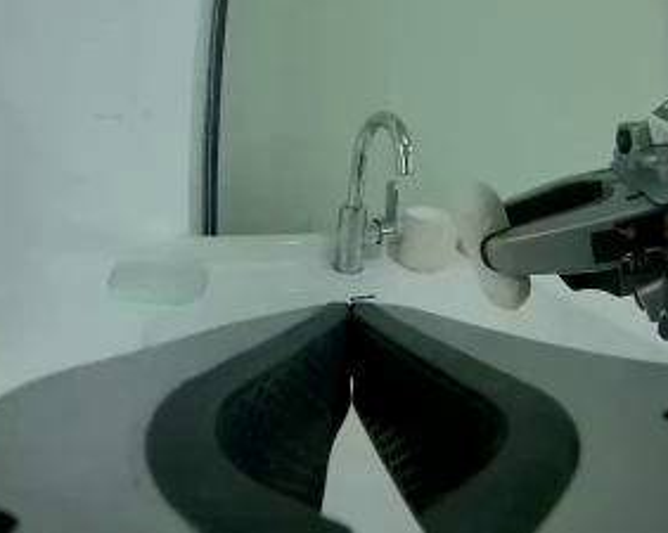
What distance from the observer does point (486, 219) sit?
0.211 m

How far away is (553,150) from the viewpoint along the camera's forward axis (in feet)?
2.742

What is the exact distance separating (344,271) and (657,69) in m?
1.295

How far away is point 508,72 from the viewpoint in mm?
722

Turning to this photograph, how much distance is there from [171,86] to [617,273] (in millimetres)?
573

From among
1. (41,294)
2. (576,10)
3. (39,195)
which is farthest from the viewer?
(576,10)

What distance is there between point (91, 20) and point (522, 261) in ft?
2.072

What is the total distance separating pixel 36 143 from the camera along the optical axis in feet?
1.492

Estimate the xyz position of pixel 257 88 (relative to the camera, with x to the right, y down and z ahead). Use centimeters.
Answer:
(-15.5, -33.4, 62.1)

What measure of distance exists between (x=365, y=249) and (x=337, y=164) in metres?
0.216

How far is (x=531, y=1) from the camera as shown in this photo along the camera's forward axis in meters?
0.664

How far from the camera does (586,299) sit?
20.14 inches

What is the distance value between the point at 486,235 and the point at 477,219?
12 mm

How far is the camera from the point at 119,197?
516mm

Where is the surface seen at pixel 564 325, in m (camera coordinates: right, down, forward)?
(0.313, 0.100, 0.466)

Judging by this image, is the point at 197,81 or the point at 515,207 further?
the point at 197,81

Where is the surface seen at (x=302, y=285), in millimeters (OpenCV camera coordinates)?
(-47, 29, 550)

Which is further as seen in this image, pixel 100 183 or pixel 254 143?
pixel 254 143

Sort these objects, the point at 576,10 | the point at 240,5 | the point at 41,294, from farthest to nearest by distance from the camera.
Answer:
the point at 576,10, the point at 240,5, the point at 41,294

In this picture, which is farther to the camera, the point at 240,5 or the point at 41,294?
the point at 240,5

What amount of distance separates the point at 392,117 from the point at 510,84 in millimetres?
530

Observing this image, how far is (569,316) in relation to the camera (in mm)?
481

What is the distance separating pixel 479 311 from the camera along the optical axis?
20.08 inches
